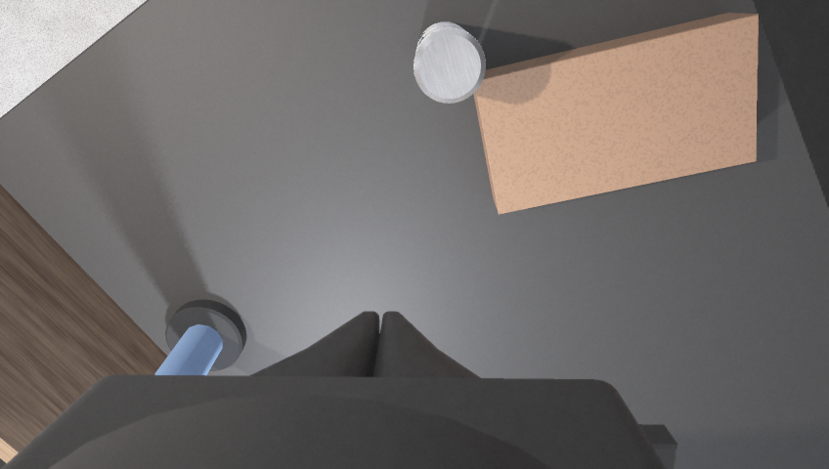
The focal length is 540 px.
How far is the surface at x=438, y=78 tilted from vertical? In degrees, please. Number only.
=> 90
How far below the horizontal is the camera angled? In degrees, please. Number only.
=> 67
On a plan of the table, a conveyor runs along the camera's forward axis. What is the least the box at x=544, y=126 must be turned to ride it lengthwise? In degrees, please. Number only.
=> 74
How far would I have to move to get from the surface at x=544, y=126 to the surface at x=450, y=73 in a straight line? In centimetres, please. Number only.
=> 13.4
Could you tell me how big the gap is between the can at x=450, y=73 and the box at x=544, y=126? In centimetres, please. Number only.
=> 0.6
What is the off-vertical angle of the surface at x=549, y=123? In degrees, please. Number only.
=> 90
